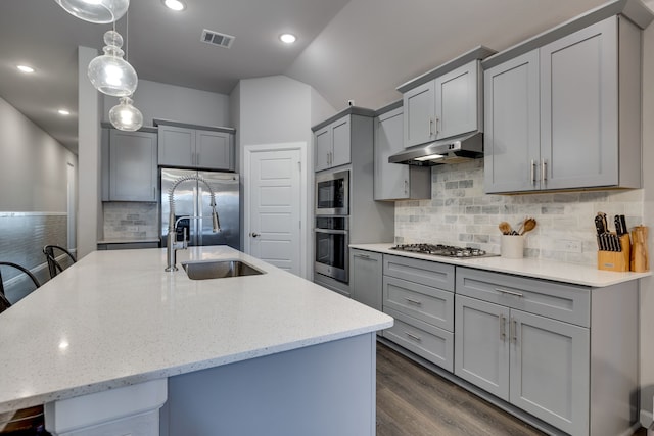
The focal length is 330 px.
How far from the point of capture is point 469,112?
2.43 metres

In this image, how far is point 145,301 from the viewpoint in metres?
1.21

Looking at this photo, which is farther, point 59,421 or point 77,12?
point 77,12

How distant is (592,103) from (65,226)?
10.5 m

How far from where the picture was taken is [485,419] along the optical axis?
76.6 inches

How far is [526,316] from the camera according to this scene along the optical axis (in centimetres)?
185

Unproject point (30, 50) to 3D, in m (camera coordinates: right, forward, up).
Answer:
(-3.30, 3.65, 1.86)

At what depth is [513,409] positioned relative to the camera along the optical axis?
6.48ft

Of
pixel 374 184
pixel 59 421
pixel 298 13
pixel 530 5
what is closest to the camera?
pixel 59 421

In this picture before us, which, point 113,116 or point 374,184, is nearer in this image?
point 113,116

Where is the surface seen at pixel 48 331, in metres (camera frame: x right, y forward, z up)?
(-0.76, 0.90, -0.31)

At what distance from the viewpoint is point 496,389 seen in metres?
2.01

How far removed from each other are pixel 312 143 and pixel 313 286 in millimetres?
3039

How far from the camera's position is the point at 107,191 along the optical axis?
13.2 ft

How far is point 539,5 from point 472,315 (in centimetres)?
203

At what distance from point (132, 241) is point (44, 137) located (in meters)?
5.42

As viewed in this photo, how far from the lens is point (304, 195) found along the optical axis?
421 centimetres

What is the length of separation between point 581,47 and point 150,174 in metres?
4.34

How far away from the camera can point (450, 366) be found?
7.63 feet

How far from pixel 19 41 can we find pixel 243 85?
90.9 inches

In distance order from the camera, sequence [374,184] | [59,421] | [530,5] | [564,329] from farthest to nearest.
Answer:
[374,184] > [530,5] > [564,329] > [59,421]

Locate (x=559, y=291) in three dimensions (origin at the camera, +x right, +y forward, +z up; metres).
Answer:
(1.20, 1.70, -0.38)

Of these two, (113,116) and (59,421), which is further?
(113,116)
